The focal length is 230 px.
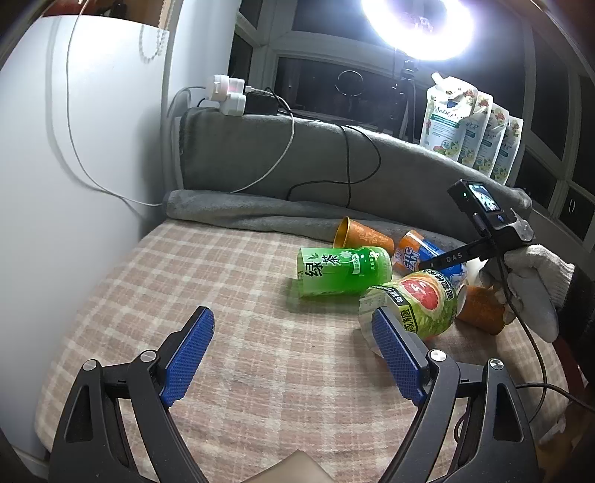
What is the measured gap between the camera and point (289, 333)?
23.8 cm

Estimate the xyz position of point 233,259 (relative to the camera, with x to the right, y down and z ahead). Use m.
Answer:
(-0.088, 0.018, 0.326)

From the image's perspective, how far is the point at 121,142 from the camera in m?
0.271

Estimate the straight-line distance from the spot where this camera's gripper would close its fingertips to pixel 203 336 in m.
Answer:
0.055

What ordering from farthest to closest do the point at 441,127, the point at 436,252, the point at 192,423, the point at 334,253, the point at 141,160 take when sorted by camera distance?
1. the point at 441,127
2. the point at 141,160
3. the point at 436,252
4. the point at 334,253
5. the point at 192,423

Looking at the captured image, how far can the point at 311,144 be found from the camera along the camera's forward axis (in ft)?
1.182

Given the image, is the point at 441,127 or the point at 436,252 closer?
the point at 436,252

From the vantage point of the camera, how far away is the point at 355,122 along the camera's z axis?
1.006 meters

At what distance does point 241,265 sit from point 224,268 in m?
0.025

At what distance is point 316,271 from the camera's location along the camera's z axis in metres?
0.259

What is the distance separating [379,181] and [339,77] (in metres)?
0.877

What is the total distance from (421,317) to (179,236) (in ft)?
1.206

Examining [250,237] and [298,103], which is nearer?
[250,237]

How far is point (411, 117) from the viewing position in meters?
0.384

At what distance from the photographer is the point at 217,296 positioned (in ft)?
0.868

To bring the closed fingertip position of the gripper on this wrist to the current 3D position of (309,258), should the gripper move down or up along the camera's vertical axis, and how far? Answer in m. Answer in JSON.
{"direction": "up", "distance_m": 0.022}

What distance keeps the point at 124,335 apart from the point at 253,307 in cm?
15.9

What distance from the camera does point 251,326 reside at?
237 millimetres

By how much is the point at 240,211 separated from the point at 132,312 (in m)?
0.242

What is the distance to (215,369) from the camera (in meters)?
0.186

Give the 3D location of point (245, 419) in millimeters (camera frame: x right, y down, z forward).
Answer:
(-40, 146, 150)

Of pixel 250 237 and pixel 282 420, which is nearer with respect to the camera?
pixel 282 420

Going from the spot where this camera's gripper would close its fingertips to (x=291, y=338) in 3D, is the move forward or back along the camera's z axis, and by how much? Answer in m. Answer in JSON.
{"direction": "forward", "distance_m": 0.102}

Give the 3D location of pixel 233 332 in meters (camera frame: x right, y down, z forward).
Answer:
(-0.064, 0.091, 0.226)

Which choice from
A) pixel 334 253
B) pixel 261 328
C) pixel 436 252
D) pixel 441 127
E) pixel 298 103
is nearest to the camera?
pixel 261 328

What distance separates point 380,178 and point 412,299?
252 mm

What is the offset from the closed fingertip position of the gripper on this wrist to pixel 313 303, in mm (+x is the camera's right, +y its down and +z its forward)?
(25, 36, 150)
